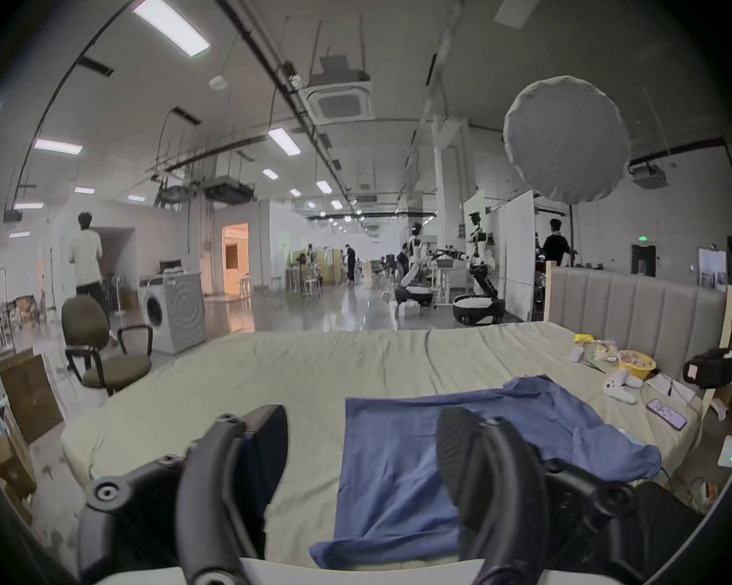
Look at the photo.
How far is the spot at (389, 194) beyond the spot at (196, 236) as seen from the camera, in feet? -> 5.9 ft.
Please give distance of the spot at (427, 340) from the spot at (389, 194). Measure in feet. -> 26.1 ft.
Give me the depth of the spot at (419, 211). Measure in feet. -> 24.8 ft.
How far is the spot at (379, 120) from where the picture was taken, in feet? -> 19.2 ft.
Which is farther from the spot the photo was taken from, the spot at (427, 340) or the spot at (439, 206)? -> The spot at (439, 206).
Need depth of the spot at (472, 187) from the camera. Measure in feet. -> 19.1 ft.
